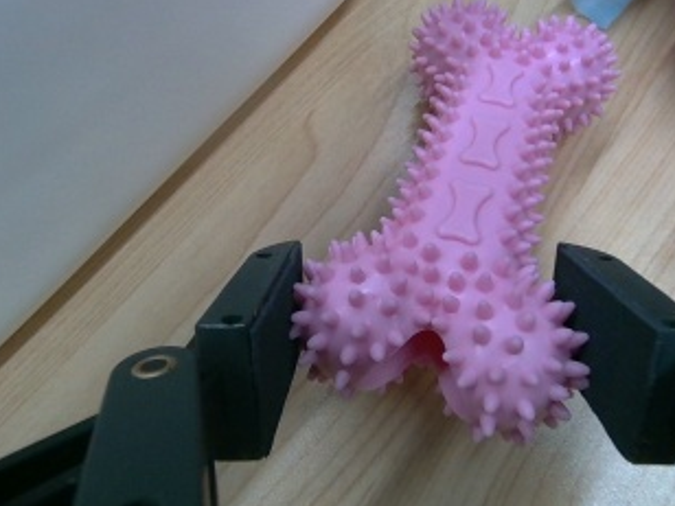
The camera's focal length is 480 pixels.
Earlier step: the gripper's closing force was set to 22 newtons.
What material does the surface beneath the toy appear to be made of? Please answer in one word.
Wood
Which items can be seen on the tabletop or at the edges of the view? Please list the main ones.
Pink spiky toy, black gripper jaws, white surface
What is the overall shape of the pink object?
A bone shape
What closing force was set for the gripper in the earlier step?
The gripper's closing force was set to 22 newtons.
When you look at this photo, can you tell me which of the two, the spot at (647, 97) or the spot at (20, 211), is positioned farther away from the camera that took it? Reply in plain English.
Looks like the spot at (647, 97).
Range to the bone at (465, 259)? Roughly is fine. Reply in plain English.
Depth: 83 mm.
